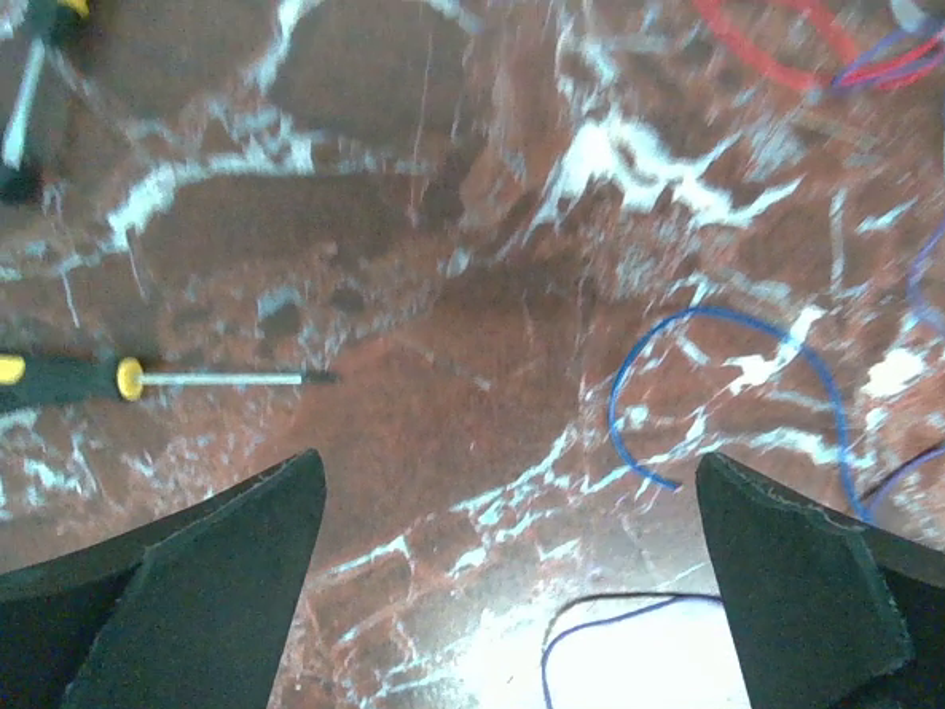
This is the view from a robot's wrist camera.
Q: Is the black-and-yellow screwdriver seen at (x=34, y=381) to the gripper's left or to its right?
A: Left.
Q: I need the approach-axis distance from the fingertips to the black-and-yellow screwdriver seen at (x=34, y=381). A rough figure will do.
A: About 6 centimetres.
